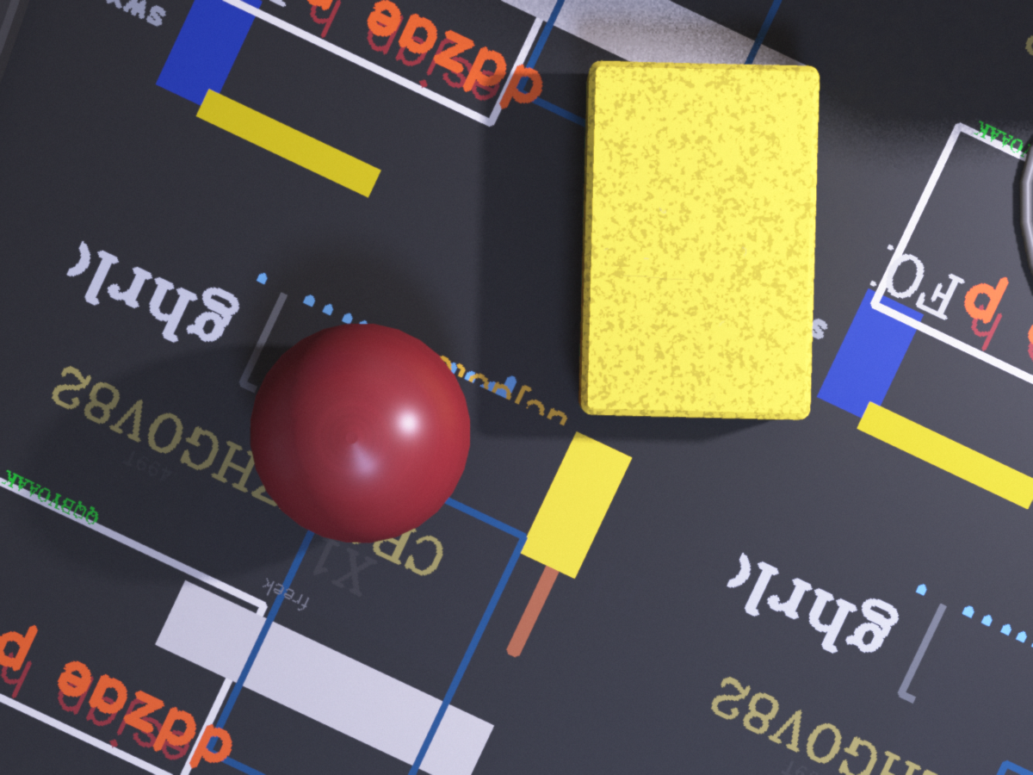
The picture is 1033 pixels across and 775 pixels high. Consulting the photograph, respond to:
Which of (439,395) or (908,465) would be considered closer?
(439,395)

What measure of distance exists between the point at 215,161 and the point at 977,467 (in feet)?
0.863

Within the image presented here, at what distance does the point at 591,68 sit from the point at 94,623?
23.7 cm

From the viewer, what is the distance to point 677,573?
62.8 cm

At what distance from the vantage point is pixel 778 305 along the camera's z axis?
0.596 m

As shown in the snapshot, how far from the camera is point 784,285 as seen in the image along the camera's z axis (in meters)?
0.596

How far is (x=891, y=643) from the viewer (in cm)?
62.9

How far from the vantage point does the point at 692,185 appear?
595 mm

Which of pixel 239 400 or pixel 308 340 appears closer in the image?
pixel 308 340

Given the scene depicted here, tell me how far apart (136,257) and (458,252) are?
103mm

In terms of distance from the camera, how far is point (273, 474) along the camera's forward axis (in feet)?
1.883

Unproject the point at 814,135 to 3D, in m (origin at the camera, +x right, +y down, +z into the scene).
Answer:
(0.091, -0.077, 0.596)

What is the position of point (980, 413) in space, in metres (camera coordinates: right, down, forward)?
(0.149, 0.008, 0.627)

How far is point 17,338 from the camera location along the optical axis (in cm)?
62.6

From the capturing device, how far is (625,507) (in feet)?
2.059

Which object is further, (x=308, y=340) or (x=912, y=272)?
(x=912, y=272)

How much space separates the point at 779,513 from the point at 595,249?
107 millimetres
